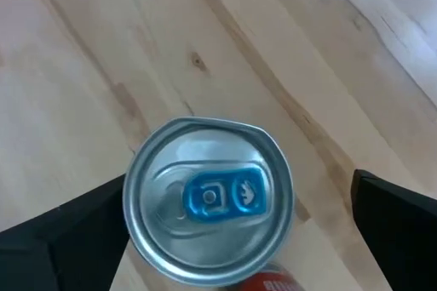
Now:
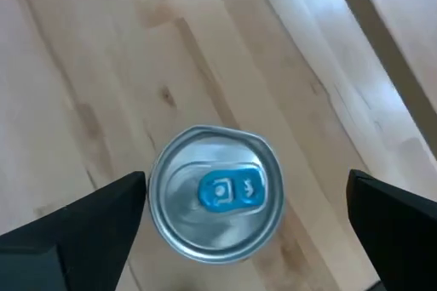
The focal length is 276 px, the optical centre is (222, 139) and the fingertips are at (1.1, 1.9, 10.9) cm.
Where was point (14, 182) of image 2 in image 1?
[65, 169]
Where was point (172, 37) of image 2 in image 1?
out of view
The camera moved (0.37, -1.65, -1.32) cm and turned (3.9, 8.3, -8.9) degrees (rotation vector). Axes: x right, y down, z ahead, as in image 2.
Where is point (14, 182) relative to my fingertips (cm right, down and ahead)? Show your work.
In image 1: (65, 169)
Lens distortion: small
Without the rotation = (65, 169) rotated by (-3.9, -8.3, 8.9) degrees = (1, 161)
Shift in y = 161 - 182 = -21 px
Pixels from centre = 161 - 139 = 22 px
Depth = (focal length · move down - pixels from centre · move ahead) / shift = (276 · (-1.65) - 22 · (-1.32)) / (-21) = (-455.4 - (-29.04)) / (-21) = -426.36 / (-21) = 20.3 cm
Right of the camera ≈ -15.6 cm
Down from the camera ≈ 3.2 cm
Offset = (right, down, depth) - fingertips = (-15.6, 3.2, 20.3) - (1.1, 1.9, 10.9) = (-16.7, 1.3, 9.4) cm
Between the fingers? no
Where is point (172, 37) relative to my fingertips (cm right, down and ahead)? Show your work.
In image 1: out of view, so can't triangulate
Depth by eye ≈ 25.7 cm
Right of the camera = (x - centre x) · depth / focal length = (172 - 222) · 25.7 / 276 = -4.7 cm
Down from the camera = (y - centre y) · depth / focal length = (37 - 139) · 25.7 / 276 = -9.5 cm
Offset = (right, down, depth) - fingertips = (-4.7, -9.5, 25.7) - (1.1, 1.9, 10.9) = (-5.8, -11.4, 14.8) cm
Between the fingers? no
